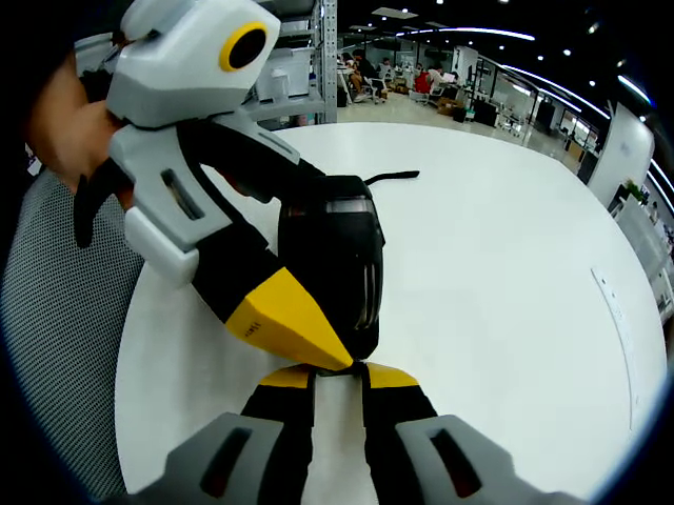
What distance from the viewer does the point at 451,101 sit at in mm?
2969

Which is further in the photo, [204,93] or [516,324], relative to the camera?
[516,324]

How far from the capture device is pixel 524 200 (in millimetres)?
247

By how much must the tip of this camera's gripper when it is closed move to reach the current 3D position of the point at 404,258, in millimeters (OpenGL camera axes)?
(48, 64, -50)

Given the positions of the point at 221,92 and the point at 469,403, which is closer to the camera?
the point at 221,92

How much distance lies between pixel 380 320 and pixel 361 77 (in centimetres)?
459.6

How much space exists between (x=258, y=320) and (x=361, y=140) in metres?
0.356

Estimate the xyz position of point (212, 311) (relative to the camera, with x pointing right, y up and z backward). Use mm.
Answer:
(-97, -39, -146)

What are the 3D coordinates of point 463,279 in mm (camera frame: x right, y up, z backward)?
(100, -15, -161)

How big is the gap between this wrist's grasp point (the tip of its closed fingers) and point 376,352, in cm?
1.9

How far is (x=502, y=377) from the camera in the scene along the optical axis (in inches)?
4.27

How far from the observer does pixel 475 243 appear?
186 mm

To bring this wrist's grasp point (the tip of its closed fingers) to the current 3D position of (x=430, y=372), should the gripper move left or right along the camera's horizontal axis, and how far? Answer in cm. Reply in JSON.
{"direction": "right", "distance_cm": 5.2}

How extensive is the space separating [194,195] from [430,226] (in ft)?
0.635

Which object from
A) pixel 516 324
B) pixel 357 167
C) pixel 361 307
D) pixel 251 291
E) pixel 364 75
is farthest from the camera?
pixel 364 75

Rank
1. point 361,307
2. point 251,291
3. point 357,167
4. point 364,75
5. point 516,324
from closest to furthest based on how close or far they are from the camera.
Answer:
point 251,291, point 361,307, point 516,324, point 357,167, point 364,75

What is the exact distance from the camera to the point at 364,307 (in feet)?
0.294

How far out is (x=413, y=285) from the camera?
0.522 feet

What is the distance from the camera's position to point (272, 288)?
0.217 feet

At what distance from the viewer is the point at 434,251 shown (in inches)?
7.07

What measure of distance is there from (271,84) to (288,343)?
3.416 ft

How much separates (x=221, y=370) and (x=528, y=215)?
37.9 cm

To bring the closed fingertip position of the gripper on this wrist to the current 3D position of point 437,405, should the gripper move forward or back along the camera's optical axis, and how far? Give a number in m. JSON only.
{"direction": "back", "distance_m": 0.021}

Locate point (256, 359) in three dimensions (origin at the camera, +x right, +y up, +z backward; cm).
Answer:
(-5.4, -6.3, -12.5)

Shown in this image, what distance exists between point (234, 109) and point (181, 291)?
0.492 feet

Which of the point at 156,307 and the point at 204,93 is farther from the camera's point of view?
the point at 156,307

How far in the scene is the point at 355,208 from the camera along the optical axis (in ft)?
0.281
